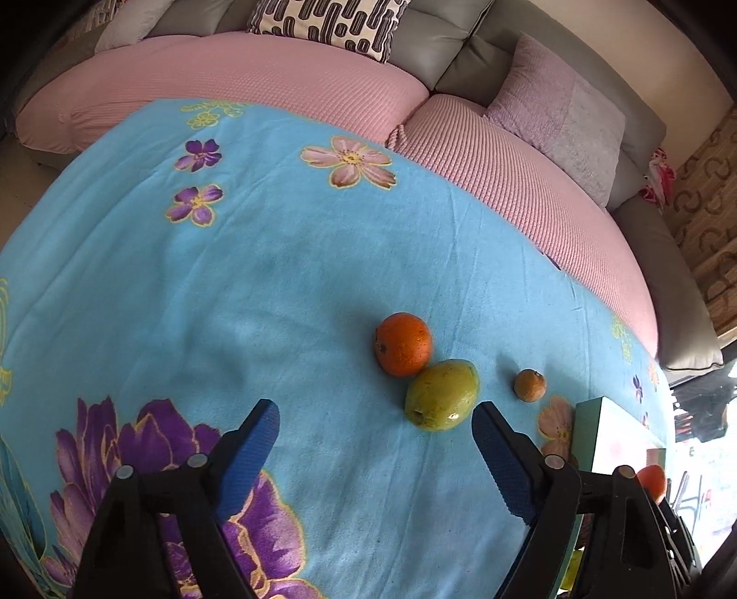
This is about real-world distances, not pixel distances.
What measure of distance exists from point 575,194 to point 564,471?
2.047ft

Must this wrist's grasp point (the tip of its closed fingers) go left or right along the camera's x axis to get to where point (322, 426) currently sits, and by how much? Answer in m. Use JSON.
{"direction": "left", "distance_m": 0.026}

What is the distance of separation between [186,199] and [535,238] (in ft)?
1.265

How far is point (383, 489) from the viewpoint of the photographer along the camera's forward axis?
13.3 cm

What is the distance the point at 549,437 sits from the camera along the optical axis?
18.7 centimetres

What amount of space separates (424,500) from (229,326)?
0.145 metres

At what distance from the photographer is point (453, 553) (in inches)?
4.97

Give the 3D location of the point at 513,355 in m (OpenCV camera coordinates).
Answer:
(0.110, 0.024, 0.203)

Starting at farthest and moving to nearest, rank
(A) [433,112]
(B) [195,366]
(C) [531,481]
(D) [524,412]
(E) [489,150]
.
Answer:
(A) [433,112]
(E) [489,150]
(D) [524,412]
(B) [195,366]
(C) [531,481]

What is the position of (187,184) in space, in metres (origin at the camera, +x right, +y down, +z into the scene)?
(-0.138, -0.104, 0.157)

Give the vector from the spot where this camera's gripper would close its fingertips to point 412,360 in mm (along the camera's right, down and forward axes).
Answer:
(21, -16, 16)

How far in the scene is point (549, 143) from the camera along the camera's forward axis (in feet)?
1.470

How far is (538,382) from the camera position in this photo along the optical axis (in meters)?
0.177

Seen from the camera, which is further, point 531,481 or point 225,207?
point 225,207

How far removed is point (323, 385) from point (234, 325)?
58 millimetres

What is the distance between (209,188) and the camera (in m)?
0.163

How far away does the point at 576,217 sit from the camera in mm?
382

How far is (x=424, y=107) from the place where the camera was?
0.482 meters

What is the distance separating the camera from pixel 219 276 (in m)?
0.146

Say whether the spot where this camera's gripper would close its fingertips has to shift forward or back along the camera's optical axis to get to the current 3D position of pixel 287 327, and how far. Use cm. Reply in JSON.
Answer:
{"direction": "forward", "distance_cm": 2.0}

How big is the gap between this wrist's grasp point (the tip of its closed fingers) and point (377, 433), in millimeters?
29

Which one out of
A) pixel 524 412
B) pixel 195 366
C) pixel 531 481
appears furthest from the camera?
pixel 524 412

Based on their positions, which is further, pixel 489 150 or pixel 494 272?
pixel 489 150

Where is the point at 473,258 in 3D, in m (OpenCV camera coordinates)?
(0.085, -0.057, 0.226)

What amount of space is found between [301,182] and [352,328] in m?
0.124

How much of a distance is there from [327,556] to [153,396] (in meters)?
0.120

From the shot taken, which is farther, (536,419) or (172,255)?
(536,419)
